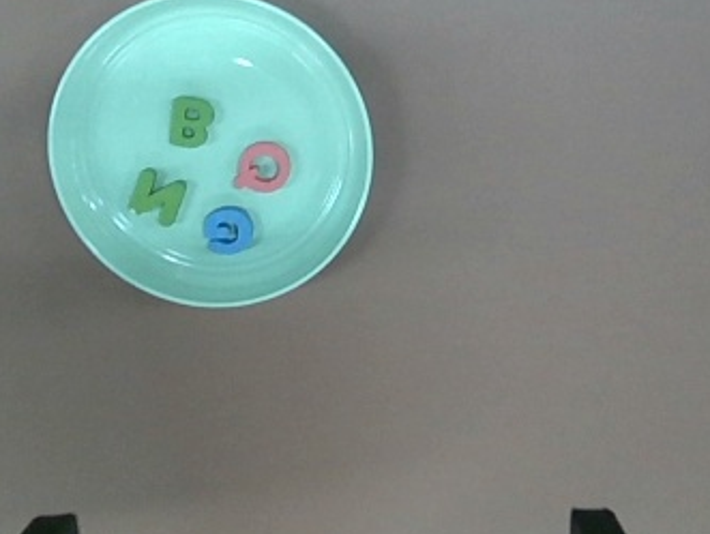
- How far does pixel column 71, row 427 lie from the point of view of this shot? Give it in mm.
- Roughly 600 millimeters
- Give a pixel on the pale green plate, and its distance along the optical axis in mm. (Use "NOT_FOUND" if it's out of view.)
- column 99, row 71, 506 millimeters
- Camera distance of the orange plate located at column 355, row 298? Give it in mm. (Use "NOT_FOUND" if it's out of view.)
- NOT_FOUND
